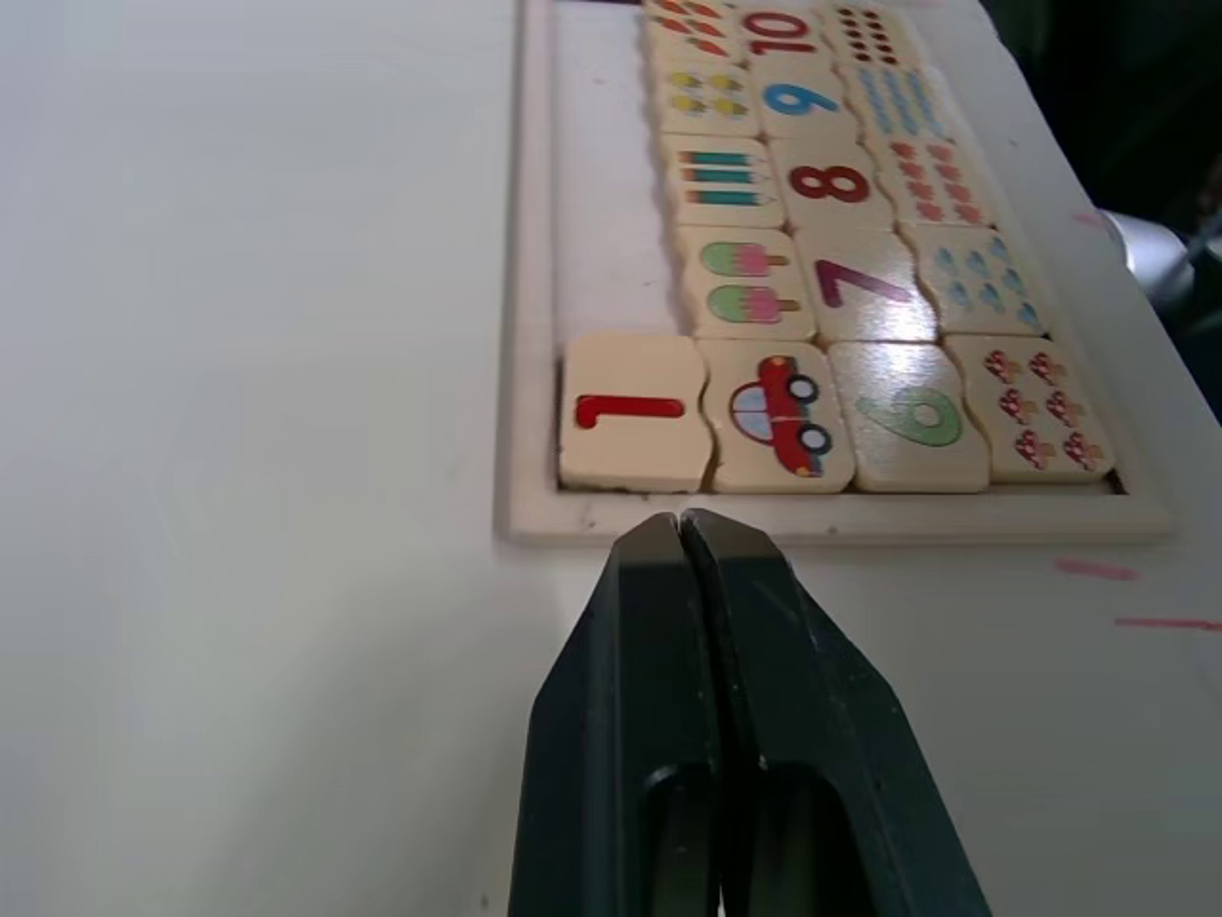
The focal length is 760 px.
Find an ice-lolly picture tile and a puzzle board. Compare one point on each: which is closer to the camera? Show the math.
Ice-lolly picture tile: pixel (770, 402), depth: about 15.0 cm
Puzzle board: pixel (617, 258), depth: about 17.4 cm
Depths: 15.0 < 17.4
Closer: ice-lolly picture tile
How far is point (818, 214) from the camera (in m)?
0.184
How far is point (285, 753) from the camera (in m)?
0.111
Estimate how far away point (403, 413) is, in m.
0.146
